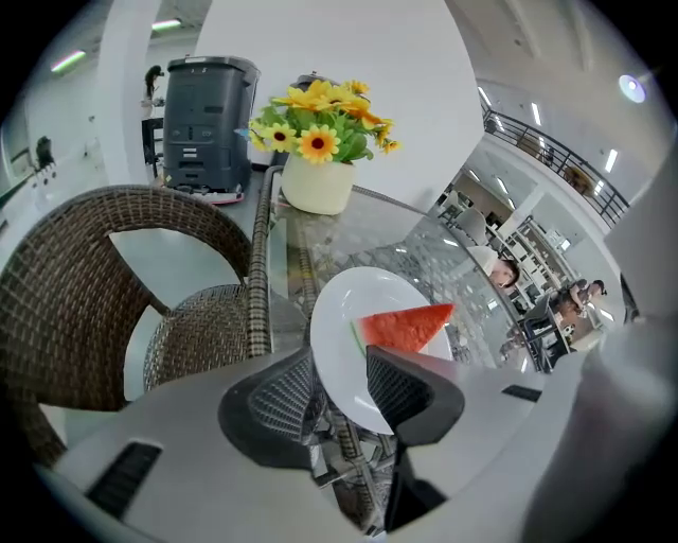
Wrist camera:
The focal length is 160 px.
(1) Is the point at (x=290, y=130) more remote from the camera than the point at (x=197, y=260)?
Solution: Nope.
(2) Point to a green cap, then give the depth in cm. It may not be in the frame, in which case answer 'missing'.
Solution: missing
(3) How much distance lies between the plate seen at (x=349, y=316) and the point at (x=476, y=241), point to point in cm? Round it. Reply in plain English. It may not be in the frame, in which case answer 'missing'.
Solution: 193 centimeters or so.
